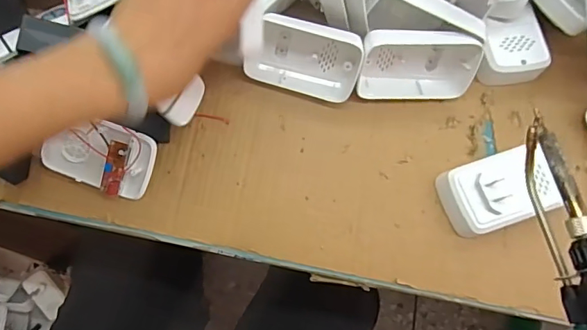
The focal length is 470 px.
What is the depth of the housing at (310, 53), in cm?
40.7
